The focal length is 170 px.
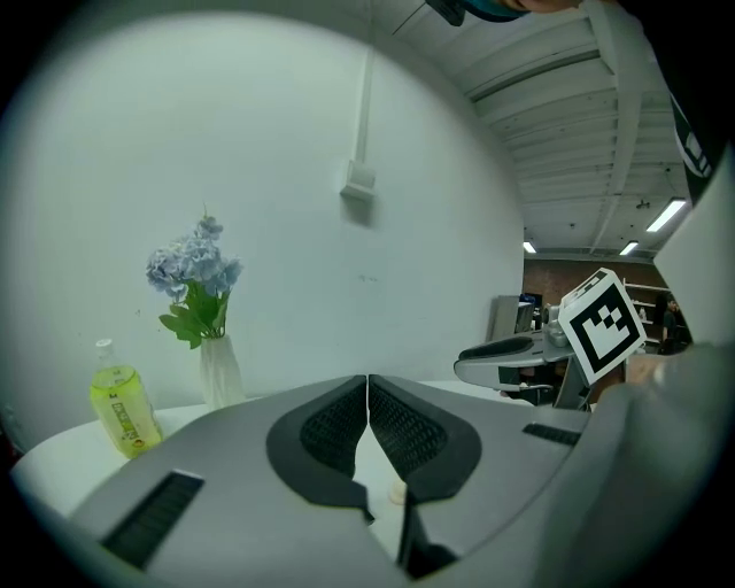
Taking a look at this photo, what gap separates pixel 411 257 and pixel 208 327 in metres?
0.578

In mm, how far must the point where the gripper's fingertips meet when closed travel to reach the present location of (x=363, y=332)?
412

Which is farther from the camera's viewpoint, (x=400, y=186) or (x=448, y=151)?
(x=448, y=151)

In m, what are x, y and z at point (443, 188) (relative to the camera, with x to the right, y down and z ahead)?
(0.348, -0.450, 0.663)

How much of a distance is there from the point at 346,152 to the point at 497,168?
1.418m

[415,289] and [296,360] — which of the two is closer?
[296,360]

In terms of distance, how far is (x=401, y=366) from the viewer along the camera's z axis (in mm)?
612

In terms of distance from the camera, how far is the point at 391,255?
544 mm

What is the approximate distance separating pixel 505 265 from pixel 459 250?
744 mm

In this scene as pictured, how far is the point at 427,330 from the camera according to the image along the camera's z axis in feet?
2.204

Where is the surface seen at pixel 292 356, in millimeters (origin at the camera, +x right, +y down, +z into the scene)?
(-188, 171, 413)

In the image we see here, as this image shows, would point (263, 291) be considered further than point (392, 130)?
No

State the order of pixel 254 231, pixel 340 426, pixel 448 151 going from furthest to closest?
pixel 448 151, pixel 254 231, pixel 340 426

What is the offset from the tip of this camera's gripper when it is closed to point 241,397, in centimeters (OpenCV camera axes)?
(-22.4, 13.5, 12.7)

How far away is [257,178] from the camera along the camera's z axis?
329 millimetres

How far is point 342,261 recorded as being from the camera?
1.520 ft

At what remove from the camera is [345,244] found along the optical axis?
46.2 cm

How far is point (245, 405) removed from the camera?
0.062m

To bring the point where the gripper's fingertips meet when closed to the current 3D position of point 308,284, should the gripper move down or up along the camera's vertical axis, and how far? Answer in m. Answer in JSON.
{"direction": "up", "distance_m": 0.069}

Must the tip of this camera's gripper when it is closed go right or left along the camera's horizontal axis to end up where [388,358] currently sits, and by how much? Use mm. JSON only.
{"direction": "right", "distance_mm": 74}

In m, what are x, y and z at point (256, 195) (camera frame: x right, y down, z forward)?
(-0.251, -0.220, 0.335)

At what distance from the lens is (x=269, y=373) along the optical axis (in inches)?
15.10

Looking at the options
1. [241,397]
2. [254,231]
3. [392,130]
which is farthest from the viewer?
[392,130]

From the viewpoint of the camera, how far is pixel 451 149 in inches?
27.13

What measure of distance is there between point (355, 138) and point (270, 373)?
2.357 ft

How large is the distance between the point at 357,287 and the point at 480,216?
88.5 cm

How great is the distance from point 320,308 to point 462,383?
0.528 metres
